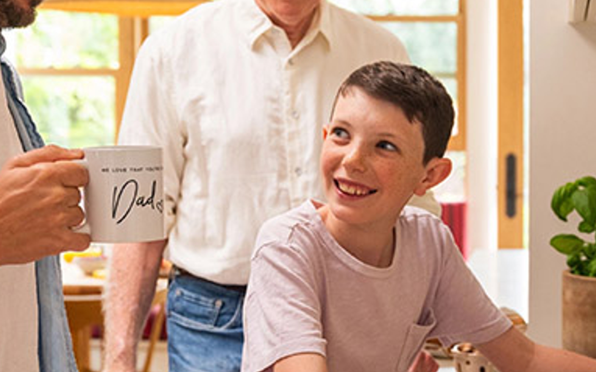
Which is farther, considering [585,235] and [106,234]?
[585,235]

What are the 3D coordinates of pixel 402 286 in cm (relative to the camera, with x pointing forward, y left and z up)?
(144, -14, -13)

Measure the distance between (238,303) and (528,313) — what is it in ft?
1.86

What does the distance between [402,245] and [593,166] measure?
2.21 feet

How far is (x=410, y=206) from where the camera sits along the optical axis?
177cm

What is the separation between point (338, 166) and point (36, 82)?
5869mm

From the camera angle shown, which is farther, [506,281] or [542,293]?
[506,281]

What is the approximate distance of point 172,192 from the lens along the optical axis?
1999 mm

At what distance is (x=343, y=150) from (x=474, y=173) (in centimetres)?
514

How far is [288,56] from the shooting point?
2.01 meters

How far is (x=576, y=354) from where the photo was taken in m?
1.51

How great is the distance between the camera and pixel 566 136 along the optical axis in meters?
1.98

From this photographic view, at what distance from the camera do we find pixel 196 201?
1.96 meters

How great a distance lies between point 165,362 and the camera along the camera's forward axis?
620 cm

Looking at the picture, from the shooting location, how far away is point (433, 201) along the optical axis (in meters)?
2.08

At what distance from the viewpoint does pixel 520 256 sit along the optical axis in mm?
4816

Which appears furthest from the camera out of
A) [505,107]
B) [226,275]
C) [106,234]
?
[505,107]

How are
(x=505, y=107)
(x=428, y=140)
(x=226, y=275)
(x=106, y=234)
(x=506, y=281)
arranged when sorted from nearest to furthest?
1. (x=106, y=234)
2. (x=428, y=140)
3. (x=226, y=275)
4. (x=506, y=281)
5. (x=505, y=107)

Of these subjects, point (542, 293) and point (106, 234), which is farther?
point (542, 293)

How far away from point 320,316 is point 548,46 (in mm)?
849

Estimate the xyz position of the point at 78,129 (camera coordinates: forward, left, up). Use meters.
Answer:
(6.94, 1.41, 0.37)

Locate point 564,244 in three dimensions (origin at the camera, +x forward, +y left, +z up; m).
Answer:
(1.70, -0.43, -0.09)

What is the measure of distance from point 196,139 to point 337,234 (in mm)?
635
